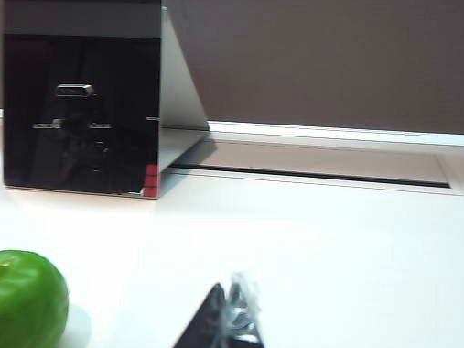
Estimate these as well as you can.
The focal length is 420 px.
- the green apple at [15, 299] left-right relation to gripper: left
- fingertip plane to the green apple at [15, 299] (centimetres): 9.3
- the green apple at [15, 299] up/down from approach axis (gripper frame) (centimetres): down: 13.5
